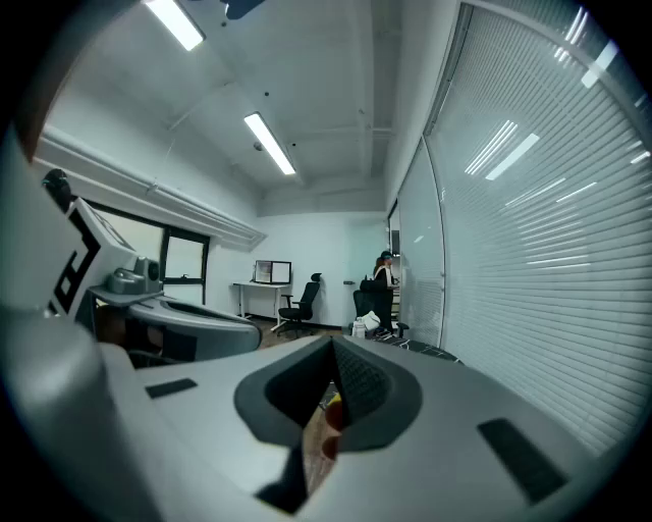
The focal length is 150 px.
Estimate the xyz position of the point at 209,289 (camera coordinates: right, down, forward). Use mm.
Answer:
(-2458, 587, 2595)

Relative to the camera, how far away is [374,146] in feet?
8.15

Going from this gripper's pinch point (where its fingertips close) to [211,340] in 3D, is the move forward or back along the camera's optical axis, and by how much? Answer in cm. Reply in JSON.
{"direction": "back", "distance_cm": 2.5}

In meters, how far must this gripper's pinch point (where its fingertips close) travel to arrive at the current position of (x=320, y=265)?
3.12

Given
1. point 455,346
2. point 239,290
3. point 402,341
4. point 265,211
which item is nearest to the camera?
point 455,346

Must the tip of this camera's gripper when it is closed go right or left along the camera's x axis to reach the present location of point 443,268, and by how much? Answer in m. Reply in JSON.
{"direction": "right", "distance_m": 0.765}

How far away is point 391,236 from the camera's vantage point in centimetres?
294.9

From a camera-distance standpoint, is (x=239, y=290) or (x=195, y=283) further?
(x=239, y=290)

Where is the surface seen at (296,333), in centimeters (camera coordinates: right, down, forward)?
(-63.5, 138.5, 267.0)

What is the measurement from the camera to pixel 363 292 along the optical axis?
201.0 centimetres

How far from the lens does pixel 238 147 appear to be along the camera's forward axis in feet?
7.48

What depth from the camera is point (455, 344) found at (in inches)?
26.78

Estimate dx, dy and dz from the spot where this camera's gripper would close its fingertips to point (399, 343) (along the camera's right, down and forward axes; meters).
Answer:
(0.473, 0.509, 0.804)

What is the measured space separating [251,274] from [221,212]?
1792 millimetres

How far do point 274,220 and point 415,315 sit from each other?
3.53 meters

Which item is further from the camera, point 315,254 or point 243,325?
point 315,254

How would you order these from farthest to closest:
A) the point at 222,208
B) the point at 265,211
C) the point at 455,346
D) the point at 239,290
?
the point at 265,211 → the point at 239,290 → the point at 222,208 → the point at 455,346

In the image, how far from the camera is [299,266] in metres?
3.32

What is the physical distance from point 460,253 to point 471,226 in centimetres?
16.8

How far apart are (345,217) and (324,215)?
19.21 inches

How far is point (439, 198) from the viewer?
927mm

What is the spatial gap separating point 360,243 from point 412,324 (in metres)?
1.97

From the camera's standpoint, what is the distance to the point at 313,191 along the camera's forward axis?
350.6 cm

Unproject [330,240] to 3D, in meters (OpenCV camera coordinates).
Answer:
(-0.005, -0.425, 3.236)

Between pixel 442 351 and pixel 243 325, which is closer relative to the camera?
pixel 243 325

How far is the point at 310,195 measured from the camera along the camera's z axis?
3508 mm

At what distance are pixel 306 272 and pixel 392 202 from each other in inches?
86.67
